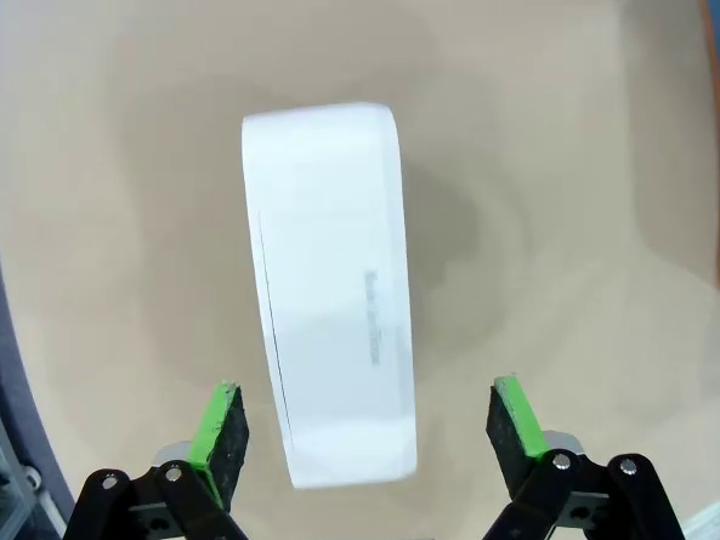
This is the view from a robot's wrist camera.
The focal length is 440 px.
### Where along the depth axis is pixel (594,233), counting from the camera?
8.6in

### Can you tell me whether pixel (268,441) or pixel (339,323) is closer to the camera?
pixel (339,323)

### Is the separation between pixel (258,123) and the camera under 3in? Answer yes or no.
no

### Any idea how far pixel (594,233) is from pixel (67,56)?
11.5in

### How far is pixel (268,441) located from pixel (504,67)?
9.0in

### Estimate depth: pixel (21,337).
7.5in

